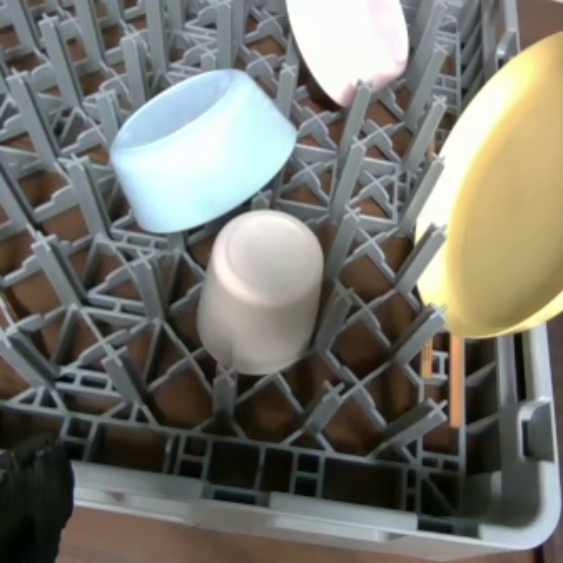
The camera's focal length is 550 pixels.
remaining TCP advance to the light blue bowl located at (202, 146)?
9 in.
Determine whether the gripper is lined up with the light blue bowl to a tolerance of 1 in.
No.
